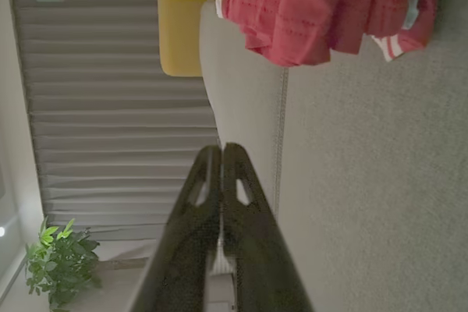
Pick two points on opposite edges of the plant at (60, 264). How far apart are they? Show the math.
Physical size ≈ 72.3 cm
Opposite edges: (29, 292), (89, 239)
Apparent size = √((89 - 29)² + (292 - 239)²) = 80 px
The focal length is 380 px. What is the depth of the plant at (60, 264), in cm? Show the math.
Distance = focal length · physical size / apparent size = 380 · 72.3 / 80 = 343.4 cm
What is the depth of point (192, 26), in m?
2.872
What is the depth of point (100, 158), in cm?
409.4
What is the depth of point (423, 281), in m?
0.185
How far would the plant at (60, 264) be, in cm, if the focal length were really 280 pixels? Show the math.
Distance = focal length · physical size / apparent size = 280 · 72.3 / 80 = 253.1 cm
